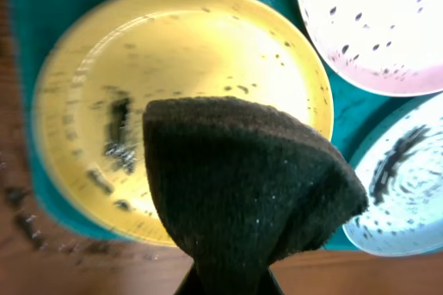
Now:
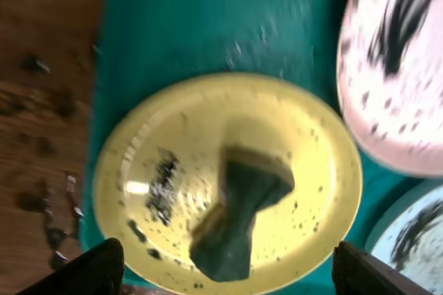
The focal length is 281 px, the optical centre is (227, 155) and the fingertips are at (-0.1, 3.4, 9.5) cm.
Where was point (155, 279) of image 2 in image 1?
[126, 230]
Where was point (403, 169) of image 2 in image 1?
[375, 92]
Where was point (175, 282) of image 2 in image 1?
[148, 232]
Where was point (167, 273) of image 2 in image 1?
[139, 223]
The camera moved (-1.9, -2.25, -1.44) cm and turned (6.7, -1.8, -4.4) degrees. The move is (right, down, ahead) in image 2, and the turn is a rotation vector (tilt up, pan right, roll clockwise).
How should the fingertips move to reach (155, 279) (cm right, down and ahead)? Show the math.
Same point in image 1: (126, 230)
Lens distortion: small
With the camera's turn undone = (126, 230) rotated by (-6.7, 1.8, 4.4) degrees = (125, 257)
Shift in x = 125 - 155 = -30 px
Pixels from centre = 125 - 227 = -102 px
Depth = (focal length × move right - pixels from centre × move ahead) / shift = (281 × (-1.9) - (-102) × (-1.44)) / (-30) = (-533.9 - 146.88) / (-30) = -680.78 / (-30) = 22.7 cm
Right of the camera ≈ -5.9 cm
Down from the camera ≈ 10.2 cm
From the fingertips = (right, down, depth) - fingertips = (-5.9, 10.2, 22.7) - (-0.1, 3.4, 9.5) = (-5.8, 6.8, 13.2) cm
Between the fingers? no
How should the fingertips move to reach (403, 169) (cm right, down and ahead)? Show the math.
Same point in image 1: (375, 92)
Lens distortion: small
With the camera's turn undone = (375, 92) rotated by (-6.7, 1.8, 4.4) degrees = (387, 137)
Shift in y = 137 - 169 = -32 px
Pixels from centre = 137 - 155 = -18 px
Depth = (focal length × move down - pixels from centre × move ahead) / shift = (281 × (-2.25) - (-18) × (-1.44)) / (-32) = (-632.25 - 25.92) / (-32) = -658.17 / (-32) = 20.6 cm
Right of the camera = (x - centre x) × depth / focal length = (403 - 227) × 20.6 / 281 = 12.9 cm
Down from the camera = (y - centre y) × depth / focal length = (169 - 155) × 20.6 / 281 = 1.0 cm
From the fingertips = (right, down, depth) - fingertips = (12.9, 1.0, 20.6) - (-0.1, 3.4, 9.5) = (13.0, -2.4, 11.1) cm
Between the fingers? no
